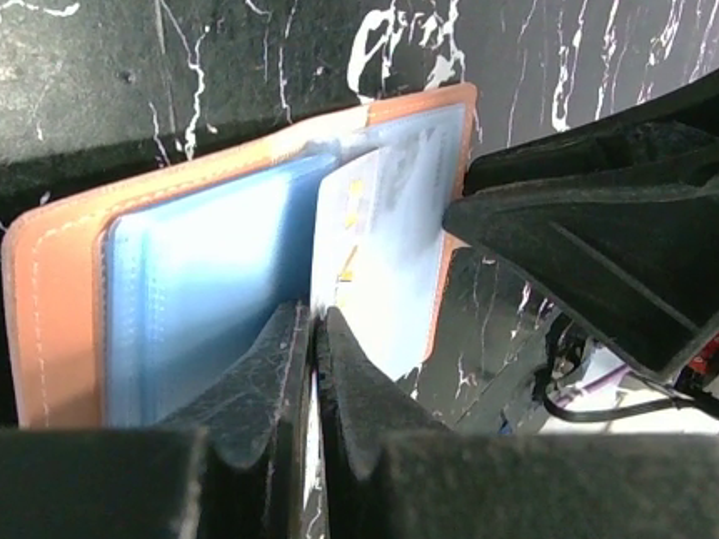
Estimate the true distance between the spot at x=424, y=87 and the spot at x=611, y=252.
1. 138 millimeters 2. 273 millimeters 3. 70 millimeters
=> 3
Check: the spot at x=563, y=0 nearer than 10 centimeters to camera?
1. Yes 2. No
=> 2
